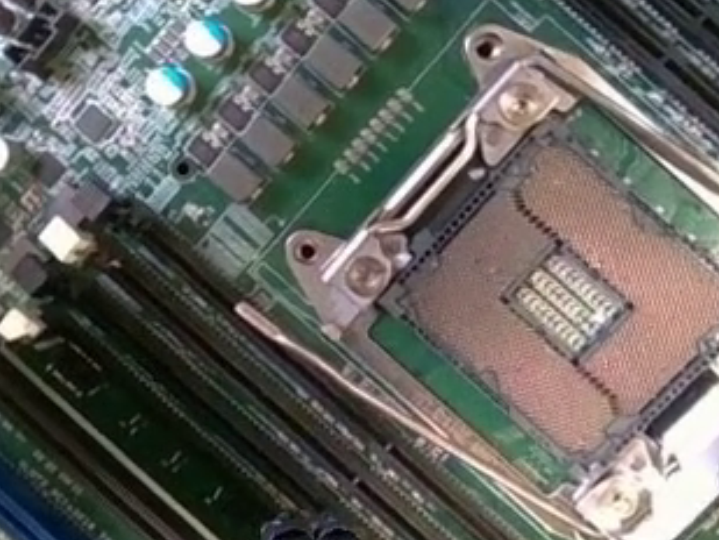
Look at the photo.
The distance from the camera to the empty processor socket is 0.19 metres.
To grasp the empty processor socket, the gripper must open about 0.06 metres.
